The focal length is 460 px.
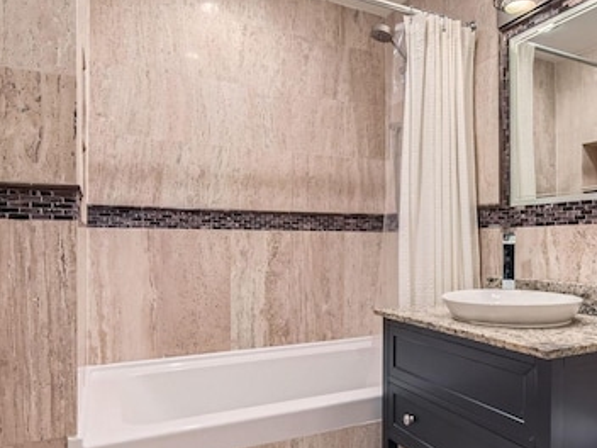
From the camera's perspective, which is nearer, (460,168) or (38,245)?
(38,245)

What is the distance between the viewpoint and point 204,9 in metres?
2.42

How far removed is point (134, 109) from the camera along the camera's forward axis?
2.31 meters

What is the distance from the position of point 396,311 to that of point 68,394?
1.04 meters

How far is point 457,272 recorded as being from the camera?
1918 millimetres

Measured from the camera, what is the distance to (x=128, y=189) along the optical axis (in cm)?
229

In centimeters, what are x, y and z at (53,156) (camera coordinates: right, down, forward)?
(-69, -19, 147)

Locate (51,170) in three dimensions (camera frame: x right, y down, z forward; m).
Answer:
(-0.69, -0.15, 1.46)

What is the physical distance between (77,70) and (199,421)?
46.2 inches

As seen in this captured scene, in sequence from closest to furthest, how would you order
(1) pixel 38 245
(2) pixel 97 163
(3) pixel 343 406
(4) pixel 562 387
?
(4) pixel 562 387 < (1) pixel 38 245 < (3) pixel 343 406 < (2) pixel 97 163

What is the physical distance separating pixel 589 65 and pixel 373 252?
4.92ft

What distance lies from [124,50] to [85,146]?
1.76ft

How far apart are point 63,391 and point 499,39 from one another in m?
2.08

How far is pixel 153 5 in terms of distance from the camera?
2.35m

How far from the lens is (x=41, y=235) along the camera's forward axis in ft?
4.79

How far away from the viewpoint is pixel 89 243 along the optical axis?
2211mm

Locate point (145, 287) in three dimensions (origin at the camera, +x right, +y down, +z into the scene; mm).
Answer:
(-696, 301, 2303)

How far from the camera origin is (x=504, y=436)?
3.69ft

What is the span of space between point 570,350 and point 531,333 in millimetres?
148

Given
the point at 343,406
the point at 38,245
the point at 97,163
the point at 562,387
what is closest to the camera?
the point at 562,387

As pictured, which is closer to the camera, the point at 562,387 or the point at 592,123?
the point at 562,387

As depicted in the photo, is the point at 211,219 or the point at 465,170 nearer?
the point at 465,170

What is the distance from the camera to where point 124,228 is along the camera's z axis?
228 cm
